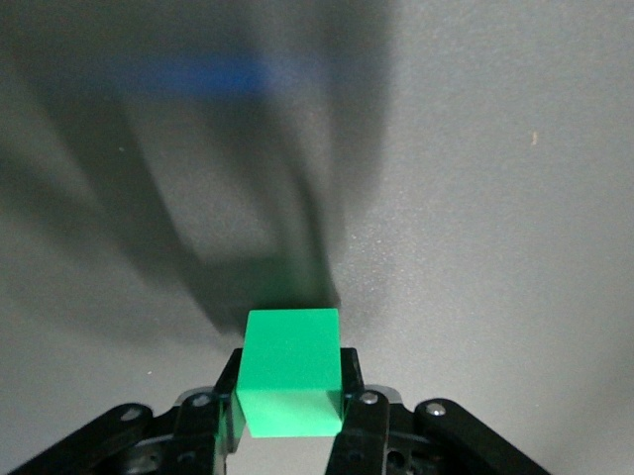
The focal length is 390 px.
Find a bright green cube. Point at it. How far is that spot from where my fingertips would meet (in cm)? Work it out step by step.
Where the fingertips would meet: pixel (295, 386), depth: about 16.4 cm
Bright green cube: pixel (289, 378), depth: about 12.8 cm
Forward = object depth - fingertip depth = 12.8 - 16.4 = -3.6 cm
Right of the fingertips: about 0.0 cm
Down from the fingertips: about -1.7 cm
Total distance = sqrt(forward^2 + right^2 + down^2) = sqrt((-3.6)^2 + 0.0^2 + (-1.7)^2) = 4.0 cm
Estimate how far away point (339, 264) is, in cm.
14.0
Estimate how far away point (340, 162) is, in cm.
11.4
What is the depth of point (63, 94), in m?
0.094
